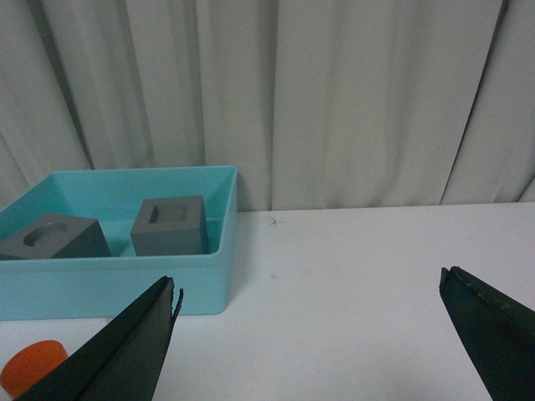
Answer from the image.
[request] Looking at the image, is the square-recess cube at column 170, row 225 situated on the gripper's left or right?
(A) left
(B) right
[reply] A
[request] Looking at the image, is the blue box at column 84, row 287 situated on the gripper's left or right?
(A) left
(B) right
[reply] A
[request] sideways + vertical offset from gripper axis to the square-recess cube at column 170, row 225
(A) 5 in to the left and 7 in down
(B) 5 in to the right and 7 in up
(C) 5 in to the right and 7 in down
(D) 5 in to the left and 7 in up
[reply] A
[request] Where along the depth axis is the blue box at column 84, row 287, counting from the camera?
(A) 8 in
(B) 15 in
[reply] B
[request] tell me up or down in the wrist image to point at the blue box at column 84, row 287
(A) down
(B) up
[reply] A
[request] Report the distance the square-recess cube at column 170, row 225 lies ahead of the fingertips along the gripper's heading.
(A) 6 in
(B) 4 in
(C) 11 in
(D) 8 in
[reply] C
